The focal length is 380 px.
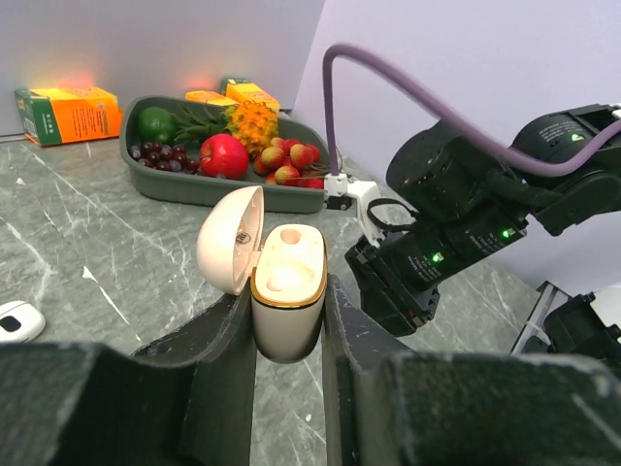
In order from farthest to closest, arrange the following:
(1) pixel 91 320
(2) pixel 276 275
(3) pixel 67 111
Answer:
1. (3) pixel 67 111
2. (1) pixel 91 320
3. (2) pixel 276 275

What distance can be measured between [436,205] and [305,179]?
367 mm

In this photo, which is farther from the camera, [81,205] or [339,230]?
[339,230]

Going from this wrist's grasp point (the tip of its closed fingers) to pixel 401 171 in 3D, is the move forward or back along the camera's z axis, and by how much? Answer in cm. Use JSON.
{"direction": "forward", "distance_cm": 13.9}

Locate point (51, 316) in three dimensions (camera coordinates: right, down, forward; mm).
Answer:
(-263, 83, 384)

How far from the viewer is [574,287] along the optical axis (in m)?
0.700

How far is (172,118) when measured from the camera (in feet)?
2.091

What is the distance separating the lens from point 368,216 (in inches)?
14.35

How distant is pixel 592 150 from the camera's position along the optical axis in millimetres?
244

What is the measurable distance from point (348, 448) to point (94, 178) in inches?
23.97

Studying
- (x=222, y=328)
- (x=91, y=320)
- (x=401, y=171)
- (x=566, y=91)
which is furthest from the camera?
(x=566, y=91)

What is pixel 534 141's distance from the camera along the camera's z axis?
0.920ft

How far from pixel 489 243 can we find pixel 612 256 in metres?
0.509

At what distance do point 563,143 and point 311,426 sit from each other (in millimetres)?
333

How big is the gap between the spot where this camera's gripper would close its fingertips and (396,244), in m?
0.212

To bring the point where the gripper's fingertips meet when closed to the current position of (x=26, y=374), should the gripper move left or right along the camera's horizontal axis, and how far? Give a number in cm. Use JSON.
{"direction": "left", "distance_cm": 1.9}

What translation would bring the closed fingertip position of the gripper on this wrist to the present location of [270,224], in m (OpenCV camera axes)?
(-0.056, -0.035, 0.453)

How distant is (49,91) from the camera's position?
0.589 m

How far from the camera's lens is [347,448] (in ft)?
0.208

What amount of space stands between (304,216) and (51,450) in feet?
2.034

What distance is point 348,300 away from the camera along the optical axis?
0.370 ft

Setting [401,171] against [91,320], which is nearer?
[401,171]

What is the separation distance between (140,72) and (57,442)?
0.787m

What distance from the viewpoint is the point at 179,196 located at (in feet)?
1.834

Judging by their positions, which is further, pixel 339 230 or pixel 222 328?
pixel 339 230

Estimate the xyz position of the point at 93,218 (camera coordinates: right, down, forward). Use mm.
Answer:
(-286, -22, 501)

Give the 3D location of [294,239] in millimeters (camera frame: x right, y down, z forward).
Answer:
(-6, 1, 146)
